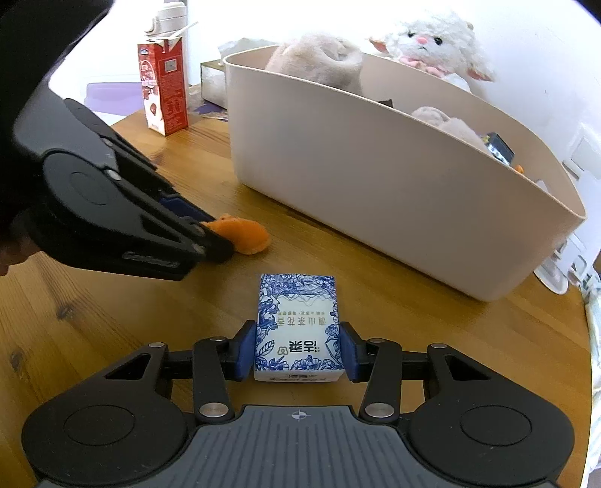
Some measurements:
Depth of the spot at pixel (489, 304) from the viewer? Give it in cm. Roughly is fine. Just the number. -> 20
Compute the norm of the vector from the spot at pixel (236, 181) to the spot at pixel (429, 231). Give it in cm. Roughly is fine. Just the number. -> 18
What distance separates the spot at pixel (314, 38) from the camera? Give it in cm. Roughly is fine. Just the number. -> 17
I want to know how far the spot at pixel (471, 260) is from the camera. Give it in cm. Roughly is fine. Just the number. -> 16
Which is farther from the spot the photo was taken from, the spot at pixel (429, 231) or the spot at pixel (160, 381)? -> spot at pixel (429, 231)
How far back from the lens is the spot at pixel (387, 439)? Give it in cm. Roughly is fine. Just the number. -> 5
